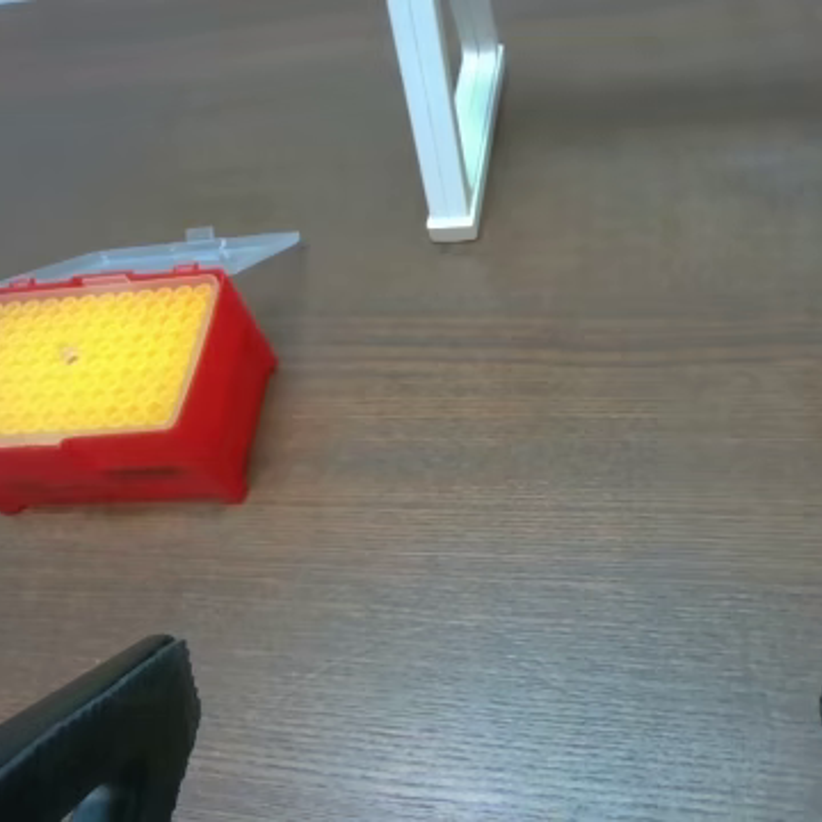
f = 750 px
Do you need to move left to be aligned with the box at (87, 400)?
Yes
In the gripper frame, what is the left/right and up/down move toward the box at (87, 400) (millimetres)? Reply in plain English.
Go 171 millimeters to the left and 59 millimeters down.
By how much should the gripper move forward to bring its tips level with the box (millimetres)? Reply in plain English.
190 millimeters in the pointing direction.
